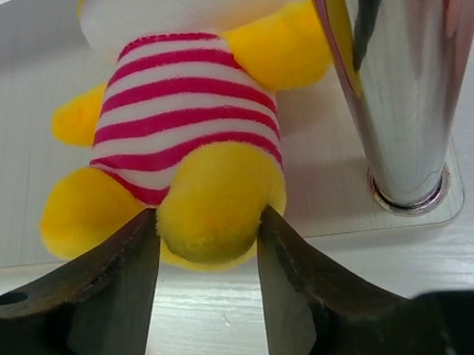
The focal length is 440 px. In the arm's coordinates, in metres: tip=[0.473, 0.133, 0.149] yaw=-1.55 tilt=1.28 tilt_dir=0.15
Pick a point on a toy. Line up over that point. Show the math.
Toy: at (196, 6)
Where the gripper would land: (207, 217)
Offset right in the image ≈ 0.006 m (as if seen from straight overhead; perspective puts the point's pixel left of the landing spot)
Offset up in the image ≈ 0.074 m
Image right, in the arm's axes = (cos(yaw), sin(yaw)) = (cos(-1.55), sin(-1.55)) = (0.021, -1.000)
Image up, in the arm's axes = (-sin(yaw), cos(yaw)) = (1.000, 0.021)
Move = offset right × image right + offset up × image up = 0.006 × (0.021, -1.000) + 0.074 × (1.000, 0.021) = (0.074, -0.004) m
Target = tip + move = (0.473, 0.133) + (0.074, -0.004) = (0.547, 0.129) m
Distance to move = √(0.074² + (-0.004)²) = 0.074 m
Already lined up (within 0.02 m)? 0.074 ≥ 0.02, so no
